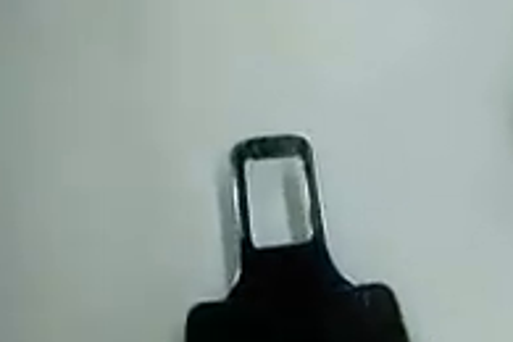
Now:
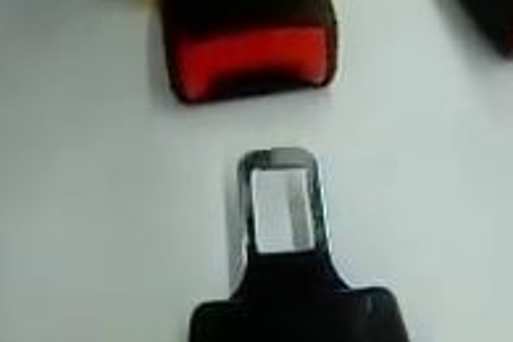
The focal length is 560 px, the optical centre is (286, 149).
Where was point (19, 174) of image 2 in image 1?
out of view
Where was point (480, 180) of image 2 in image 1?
out of view
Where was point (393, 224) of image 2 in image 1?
out of view
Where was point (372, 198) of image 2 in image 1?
out of view
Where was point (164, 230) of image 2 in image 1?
out of view
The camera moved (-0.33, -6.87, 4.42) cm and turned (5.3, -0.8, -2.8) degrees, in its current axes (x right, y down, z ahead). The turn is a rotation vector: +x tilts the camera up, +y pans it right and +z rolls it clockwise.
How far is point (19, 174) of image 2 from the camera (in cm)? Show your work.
In image 1: out of view, so can't triangulate
Depth by eye ≈ 16.3 cm
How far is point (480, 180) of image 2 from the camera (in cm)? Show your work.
In image 1: out of view, so can't triangulate
Depth by eye ≈ 16.3 cm
